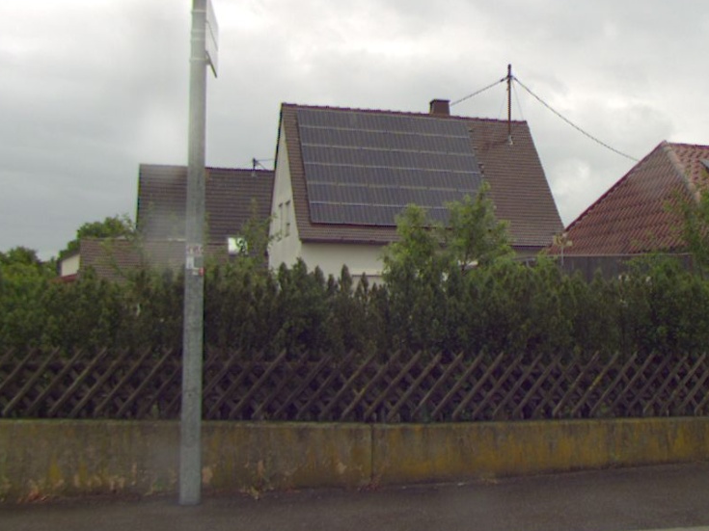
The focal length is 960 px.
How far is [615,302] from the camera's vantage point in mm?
8945

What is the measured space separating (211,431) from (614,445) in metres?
3.49

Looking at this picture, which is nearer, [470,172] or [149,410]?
[149,410]

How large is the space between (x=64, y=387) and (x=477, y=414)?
11.3 ft

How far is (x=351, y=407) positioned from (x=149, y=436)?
5.40 feet

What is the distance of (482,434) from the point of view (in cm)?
799

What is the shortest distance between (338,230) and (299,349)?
22408 millimetres

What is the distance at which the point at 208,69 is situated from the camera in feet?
24.5

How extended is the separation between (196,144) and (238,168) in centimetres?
4780

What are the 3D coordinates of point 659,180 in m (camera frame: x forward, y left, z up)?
(21.20, -6.83, 1.82)

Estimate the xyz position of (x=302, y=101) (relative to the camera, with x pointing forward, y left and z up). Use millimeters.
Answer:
(33895, 1812, 5559)

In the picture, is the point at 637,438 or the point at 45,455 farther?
the point at 637,438

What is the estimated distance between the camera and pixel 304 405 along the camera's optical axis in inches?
310

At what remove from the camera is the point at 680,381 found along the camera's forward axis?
8.86m

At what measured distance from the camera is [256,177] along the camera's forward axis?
5425cm

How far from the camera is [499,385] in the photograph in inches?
320

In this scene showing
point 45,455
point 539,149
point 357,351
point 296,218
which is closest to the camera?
point 45,455

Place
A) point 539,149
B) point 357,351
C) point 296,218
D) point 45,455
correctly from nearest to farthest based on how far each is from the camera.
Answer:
point 45,455 < point 357,351 < point 296,218 < point 539,149

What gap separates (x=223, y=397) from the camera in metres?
7.85

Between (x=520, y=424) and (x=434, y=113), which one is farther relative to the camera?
(x=434, y=113)

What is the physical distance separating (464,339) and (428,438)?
903mm

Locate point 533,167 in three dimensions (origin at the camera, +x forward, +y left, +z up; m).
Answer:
(34.35, -6.47, 3.41)

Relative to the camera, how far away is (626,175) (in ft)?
75.6
